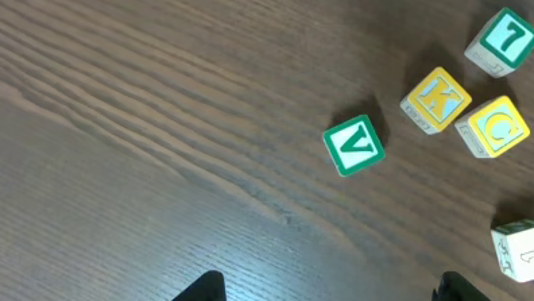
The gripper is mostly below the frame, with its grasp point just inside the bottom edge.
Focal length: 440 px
Operator: Estimate how far from the lens the yellow-faced cube near (436,101) is. Give it in cm. Leave out the unit.
Robot: 27.1
Operator: On which side, left or right, of the fingers is the yellow-faced cube near (436,101)?
Robot: right
